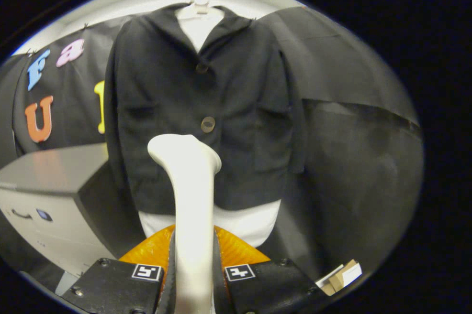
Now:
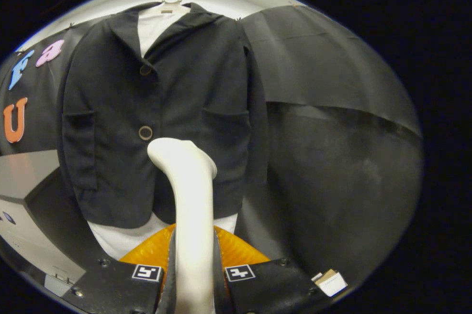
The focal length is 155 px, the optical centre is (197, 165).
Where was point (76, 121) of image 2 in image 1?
[135, 114]
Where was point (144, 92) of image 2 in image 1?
[204, 88]
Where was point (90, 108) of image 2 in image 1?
[151, 101]
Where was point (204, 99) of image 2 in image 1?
[256, 96]
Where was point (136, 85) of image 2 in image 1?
[195, 81]
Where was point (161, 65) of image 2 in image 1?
[215, 63]
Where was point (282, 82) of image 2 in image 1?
[308, 80]
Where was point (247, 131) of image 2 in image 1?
[290, 125]
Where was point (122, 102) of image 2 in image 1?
[184, 96]
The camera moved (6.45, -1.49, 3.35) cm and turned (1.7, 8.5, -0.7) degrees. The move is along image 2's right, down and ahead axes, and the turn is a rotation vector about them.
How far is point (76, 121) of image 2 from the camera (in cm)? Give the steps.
Same point in image 1: (135, 114)
Lens distortion: too large to triangulate
Depth by eye ≈ 19.2 cm
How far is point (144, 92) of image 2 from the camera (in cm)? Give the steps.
Same point in image 1: (204, 88)
Lens distortion: too large to triangulate
Depth by eye ≈ 21.7 cm
